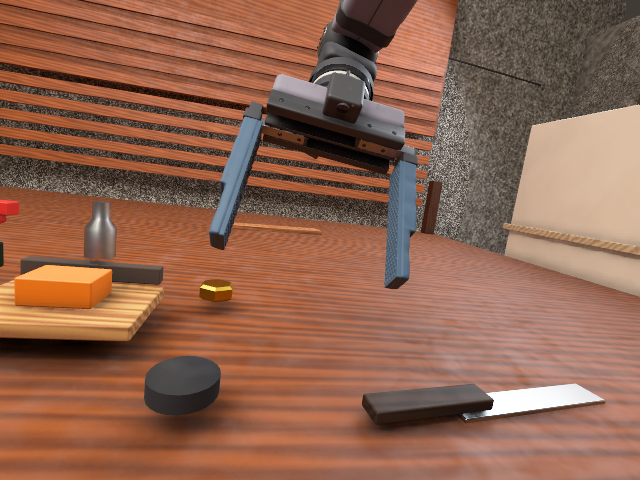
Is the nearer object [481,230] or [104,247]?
[104,247]

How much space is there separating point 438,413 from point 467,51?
272.7cm

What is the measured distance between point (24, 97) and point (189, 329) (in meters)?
2.165

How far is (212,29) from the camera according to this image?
193.8cm

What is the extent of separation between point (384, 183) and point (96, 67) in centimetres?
180.6

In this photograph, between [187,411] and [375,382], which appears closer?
[187,411]

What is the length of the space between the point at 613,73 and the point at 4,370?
331.3cm

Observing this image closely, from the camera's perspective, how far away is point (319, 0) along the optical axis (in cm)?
201.6

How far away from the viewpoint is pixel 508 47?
2442 mm

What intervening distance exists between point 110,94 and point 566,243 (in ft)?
7.652

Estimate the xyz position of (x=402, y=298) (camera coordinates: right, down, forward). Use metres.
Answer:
(0.168, 0.119, 0.689)

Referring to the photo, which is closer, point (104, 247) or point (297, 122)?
point (297, 122)

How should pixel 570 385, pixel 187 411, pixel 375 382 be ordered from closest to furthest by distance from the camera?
1. pixel 187 411
2. pixel 375 382
3. pixel 570 385

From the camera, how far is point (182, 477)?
0.225 meters

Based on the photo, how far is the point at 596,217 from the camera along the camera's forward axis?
1.168 metres

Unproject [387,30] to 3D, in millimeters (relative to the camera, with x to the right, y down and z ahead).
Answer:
(67, -207, 334)

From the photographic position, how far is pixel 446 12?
216.5 cm

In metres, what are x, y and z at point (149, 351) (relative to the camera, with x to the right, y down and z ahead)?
(-0.187, 0.123, 0.372)

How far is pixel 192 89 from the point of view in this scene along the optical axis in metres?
1.958

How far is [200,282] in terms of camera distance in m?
0.627

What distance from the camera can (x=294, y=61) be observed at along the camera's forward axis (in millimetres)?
2033

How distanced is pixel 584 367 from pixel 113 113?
7.476 ft

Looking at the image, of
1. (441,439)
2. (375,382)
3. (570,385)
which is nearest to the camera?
(441,439)
